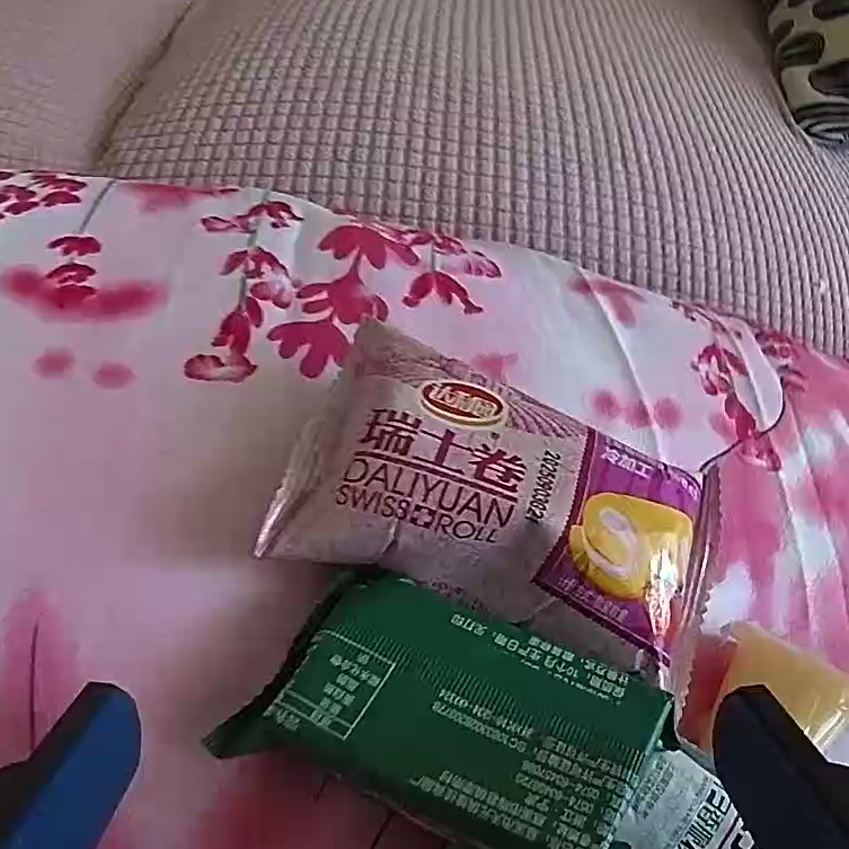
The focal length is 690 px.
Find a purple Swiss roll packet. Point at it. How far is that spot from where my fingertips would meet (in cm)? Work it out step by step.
Where the fingertips would meet: pixel (421, 676), depth ≈ 13.1 cm
Purple Swiss roll packet: pixel (483, 487), depth ≈ 13.7 cm
Ahead = object depth - fingertip depth = 13.7 - 13.1 = 0.6 cm
Right of the fingertips ≈ 1.2 cm
Down from the fingertips ≈ -3.6 cm
Straight-line distance = √(ahead² + right² + down²) = √(0.6² + 1.2² + (-3.6)²) = 3.8 cm
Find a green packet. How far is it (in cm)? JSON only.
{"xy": [449, 722], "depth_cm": 11.9}
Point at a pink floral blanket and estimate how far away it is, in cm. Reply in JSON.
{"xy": [64, 509], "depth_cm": 14.1}
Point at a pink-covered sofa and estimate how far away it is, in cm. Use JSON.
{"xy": [483, 56], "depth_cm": 27.5}
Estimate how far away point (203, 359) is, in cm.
17.0
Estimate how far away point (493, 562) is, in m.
0.14
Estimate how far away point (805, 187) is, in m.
0.29
